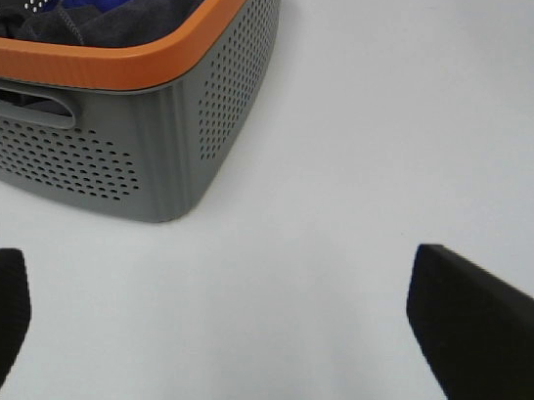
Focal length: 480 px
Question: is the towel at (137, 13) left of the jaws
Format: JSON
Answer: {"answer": true}

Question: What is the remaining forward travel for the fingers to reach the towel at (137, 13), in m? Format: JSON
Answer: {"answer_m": 0.422}

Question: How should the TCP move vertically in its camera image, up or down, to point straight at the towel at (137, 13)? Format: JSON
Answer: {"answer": "up"}

